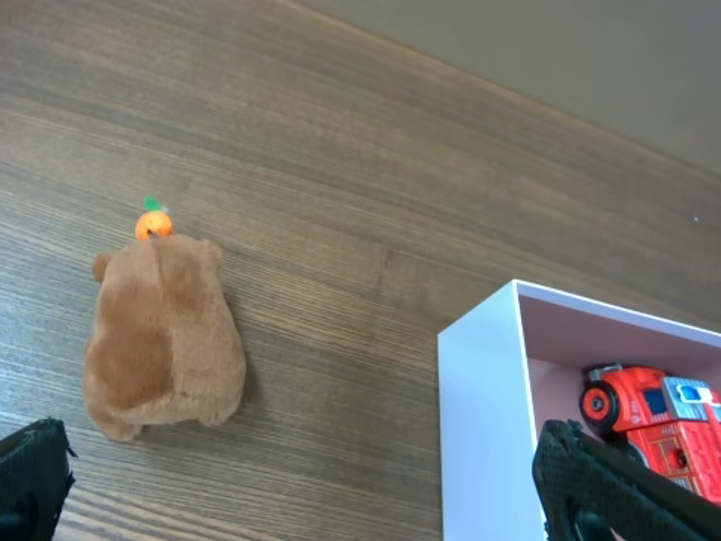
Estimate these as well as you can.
(1) Report the distance the brown plush toy lies ahead of the fingertips along the gripper's heading.
A: 1.9 in
B: 20.0 in
C: 9.2 in
D: 4.2 in
Solution: D: 4.2 in
(2) Is the brown plush toy within 2 in of the gripper's line of approach?
A: No
B: Yes
Solution: A: No
(3) Measure the gap from the fingertips to the red truck.
A: 6.5 in
B: 12.9 in
Solution: B: 12.9 in
